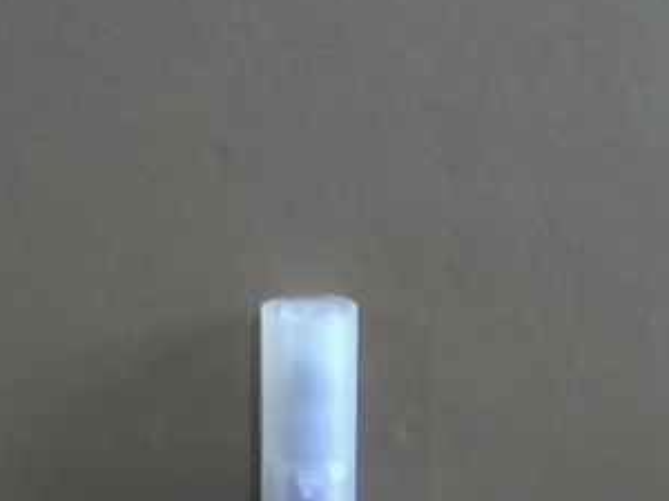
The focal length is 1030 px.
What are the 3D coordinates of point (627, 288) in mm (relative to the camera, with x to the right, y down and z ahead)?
(50, 6, 178)

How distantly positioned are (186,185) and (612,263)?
0.073m

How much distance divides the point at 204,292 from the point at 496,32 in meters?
0.064

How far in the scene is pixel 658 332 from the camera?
18.0 cm

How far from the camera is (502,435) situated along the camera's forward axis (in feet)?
0.594

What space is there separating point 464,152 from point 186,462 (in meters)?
0.070

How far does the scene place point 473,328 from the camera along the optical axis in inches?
6.95

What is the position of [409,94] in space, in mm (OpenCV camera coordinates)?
(12, -26, 168)

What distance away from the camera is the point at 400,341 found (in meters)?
0.176

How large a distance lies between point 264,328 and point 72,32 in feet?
0.185

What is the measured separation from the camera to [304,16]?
0.537 ft

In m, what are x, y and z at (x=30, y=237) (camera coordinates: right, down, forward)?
(-0.049, -0.002, 0.166)

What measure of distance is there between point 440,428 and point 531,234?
0.037 m

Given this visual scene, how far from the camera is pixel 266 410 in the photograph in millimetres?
168

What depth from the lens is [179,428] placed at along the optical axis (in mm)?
175

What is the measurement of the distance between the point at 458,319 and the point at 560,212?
2.5 cm

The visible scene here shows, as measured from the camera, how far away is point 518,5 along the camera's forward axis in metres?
0.167

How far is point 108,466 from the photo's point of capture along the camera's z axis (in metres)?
0.175
